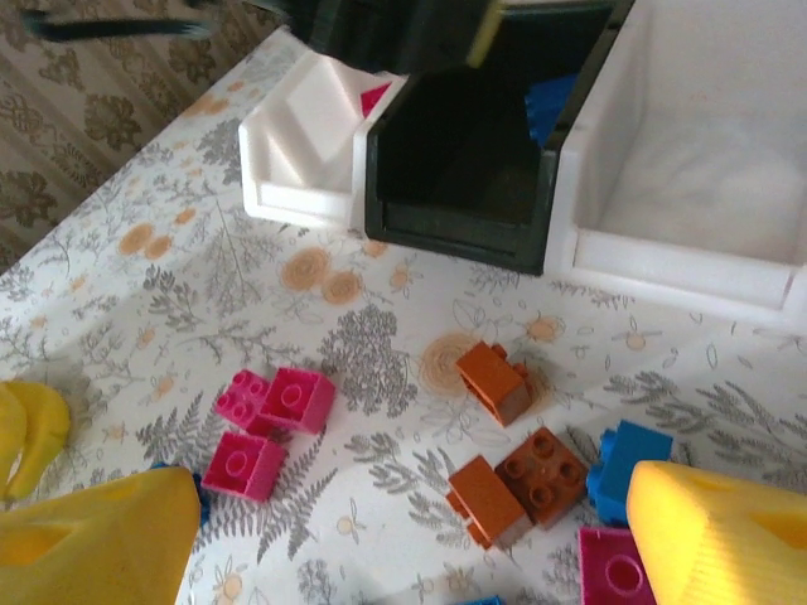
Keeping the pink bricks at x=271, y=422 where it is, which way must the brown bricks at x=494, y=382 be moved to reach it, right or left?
Left.
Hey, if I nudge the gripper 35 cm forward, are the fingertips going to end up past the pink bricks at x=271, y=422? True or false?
True.
